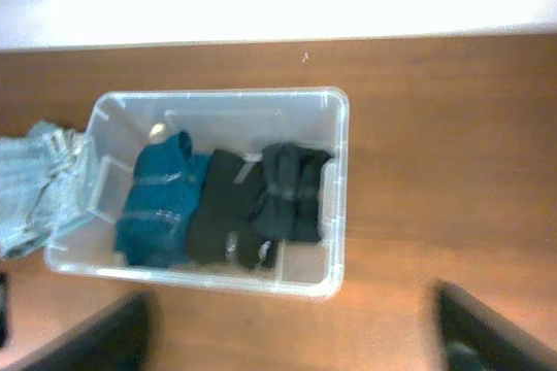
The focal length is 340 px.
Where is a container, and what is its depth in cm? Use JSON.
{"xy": [234, 120], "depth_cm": 54.4}
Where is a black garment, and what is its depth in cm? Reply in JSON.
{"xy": [285, 215], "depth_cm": 49.6}
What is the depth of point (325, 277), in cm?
50.6
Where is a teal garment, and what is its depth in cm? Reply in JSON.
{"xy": [152, 226], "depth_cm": 51.1}
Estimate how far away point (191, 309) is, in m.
0.52
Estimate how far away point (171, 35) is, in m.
0.72
